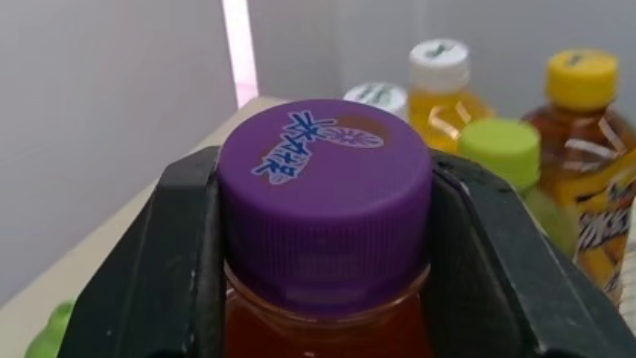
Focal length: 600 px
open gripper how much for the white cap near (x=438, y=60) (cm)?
2.7cm
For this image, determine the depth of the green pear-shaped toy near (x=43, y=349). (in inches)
18.9in
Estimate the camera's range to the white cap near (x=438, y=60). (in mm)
293mm
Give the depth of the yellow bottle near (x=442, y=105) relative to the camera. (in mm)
296mm
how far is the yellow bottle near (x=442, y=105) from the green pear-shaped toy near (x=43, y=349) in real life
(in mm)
377mm
